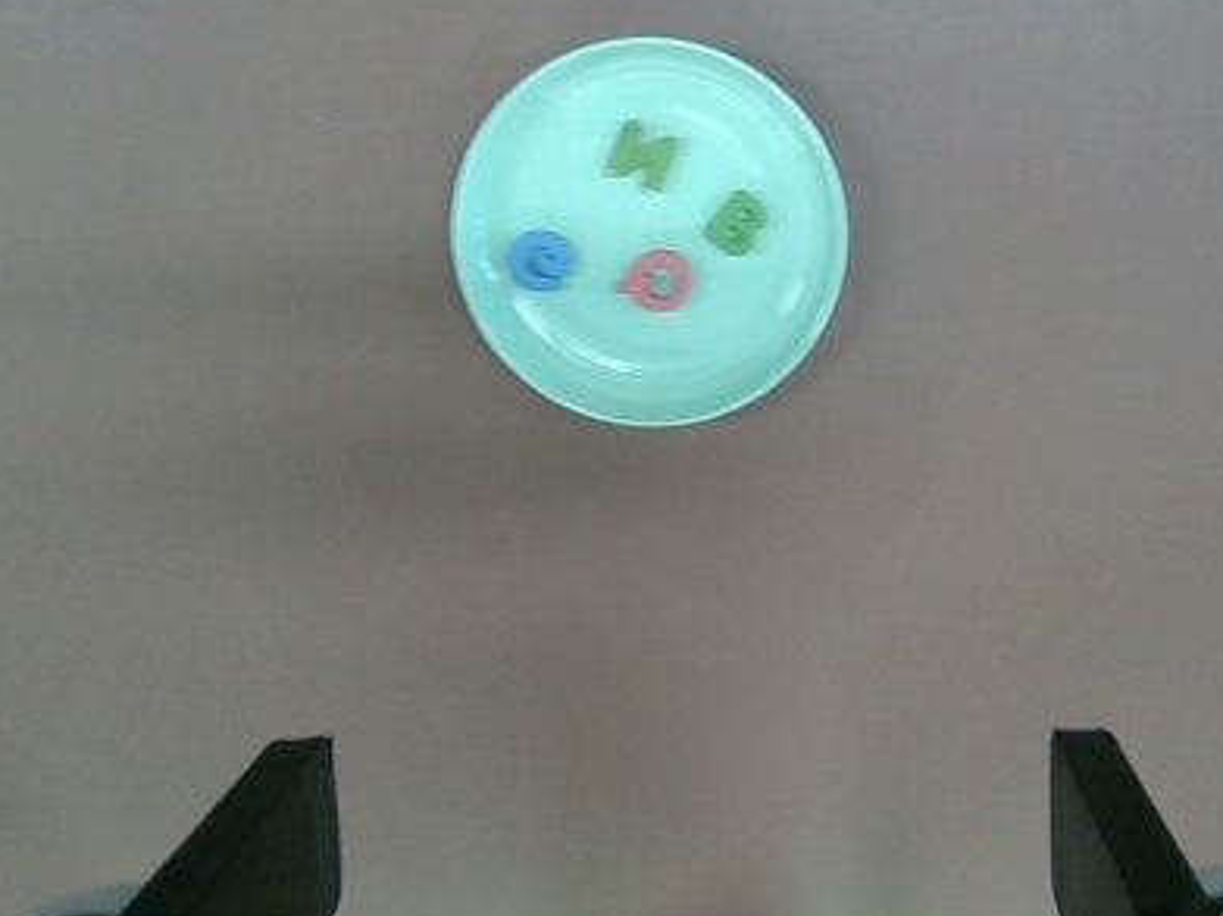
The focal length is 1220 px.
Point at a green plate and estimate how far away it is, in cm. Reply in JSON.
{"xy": [652, 217], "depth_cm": 63.3}
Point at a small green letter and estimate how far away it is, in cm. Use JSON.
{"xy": [630, 154], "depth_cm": 62.6}
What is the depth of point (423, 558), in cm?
67.3
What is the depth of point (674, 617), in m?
0.679
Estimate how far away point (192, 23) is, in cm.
61.6
